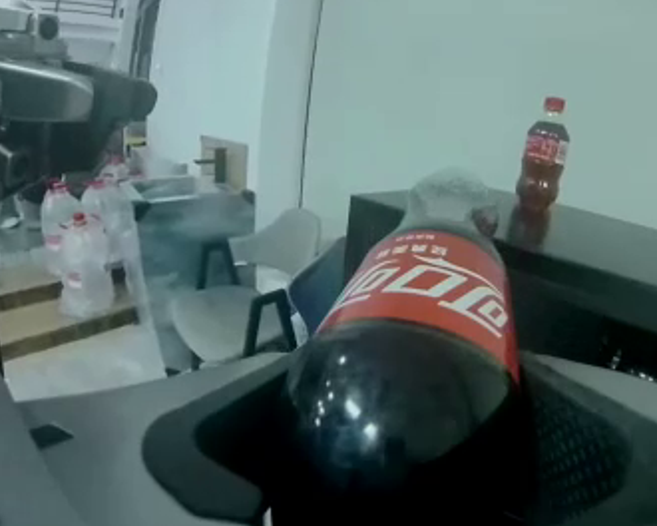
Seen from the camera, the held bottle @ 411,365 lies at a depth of 0.07 m.
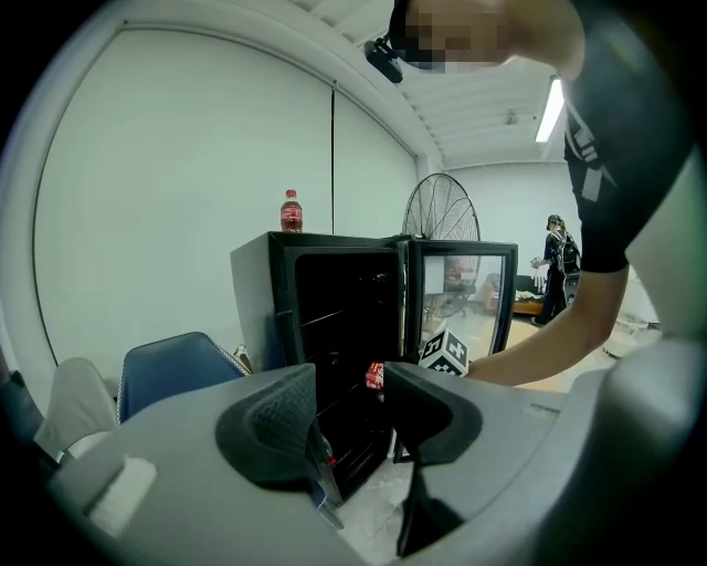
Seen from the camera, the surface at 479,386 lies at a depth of 0.06 m.
